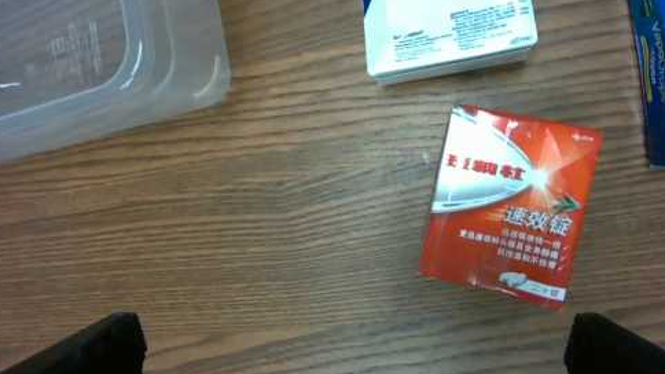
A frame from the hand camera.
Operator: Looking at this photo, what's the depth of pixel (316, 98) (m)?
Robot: About 0.264 m from the camera.
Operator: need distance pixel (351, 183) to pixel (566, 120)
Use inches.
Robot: Close to 4.8 in.
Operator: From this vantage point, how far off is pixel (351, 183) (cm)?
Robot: Roughly 26.1 cm from the viewpoint.
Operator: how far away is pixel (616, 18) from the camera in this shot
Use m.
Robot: 0.218 m or so.
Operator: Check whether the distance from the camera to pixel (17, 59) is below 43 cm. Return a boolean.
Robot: true
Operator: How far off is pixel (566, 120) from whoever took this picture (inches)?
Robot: Roughly 9.0 in from the viewpoint.
